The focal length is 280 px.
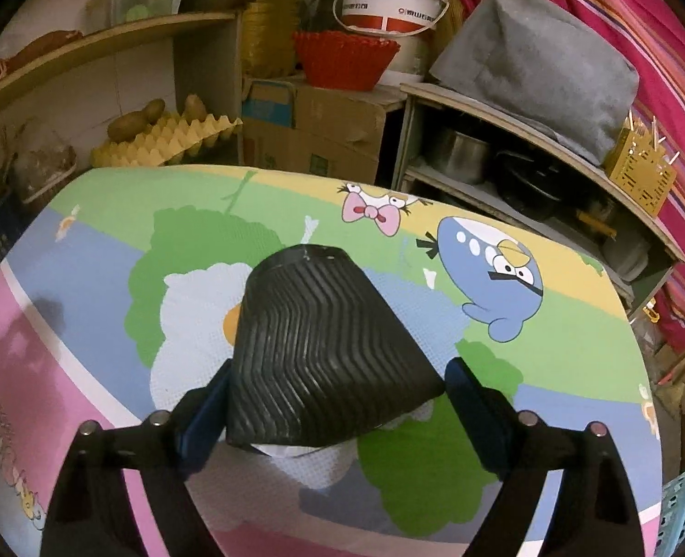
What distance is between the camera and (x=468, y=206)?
2.016 ft

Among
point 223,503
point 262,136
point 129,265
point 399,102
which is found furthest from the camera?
point 262,136

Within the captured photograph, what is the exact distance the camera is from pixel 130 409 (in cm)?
10.3

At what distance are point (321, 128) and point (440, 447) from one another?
0.53 meters

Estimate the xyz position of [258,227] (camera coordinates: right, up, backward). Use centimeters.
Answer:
(-6.1, 3.7, -19.7)

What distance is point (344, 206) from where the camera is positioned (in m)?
0.21

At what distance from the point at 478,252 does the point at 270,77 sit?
0.68 m

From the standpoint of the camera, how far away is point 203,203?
210mm

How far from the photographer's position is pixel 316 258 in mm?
115

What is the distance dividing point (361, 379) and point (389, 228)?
140 millimetres

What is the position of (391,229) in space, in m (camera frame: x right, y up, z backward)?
(0.037, 0.036, -0.207)

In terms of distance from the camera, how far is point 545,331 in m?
0.16

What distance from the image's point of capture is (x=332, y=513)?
3.49 inches

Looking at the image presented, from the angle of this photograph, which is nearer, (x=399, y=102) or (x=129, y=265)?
(x=129, y=265)

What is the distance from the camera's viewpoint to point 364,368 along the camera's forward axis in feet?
0.30

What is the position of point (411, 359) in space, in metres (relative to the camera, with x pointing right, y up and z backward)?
(0.026, -0.030, -0.101)

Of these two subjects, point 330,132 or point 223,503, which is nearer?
point 223,503

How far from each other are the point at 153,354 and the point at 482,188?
0.71 m

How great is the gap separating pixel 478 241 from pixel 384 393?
0.576 ft

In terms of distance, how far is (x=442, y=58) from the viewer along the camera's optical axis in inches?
21.26

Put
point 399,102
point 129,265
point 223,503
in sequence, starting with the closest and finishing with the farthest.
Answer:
1. point 223,503
2. point 129,265
3. point 399,102

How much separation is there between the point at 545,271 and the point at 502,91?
1.771 ft
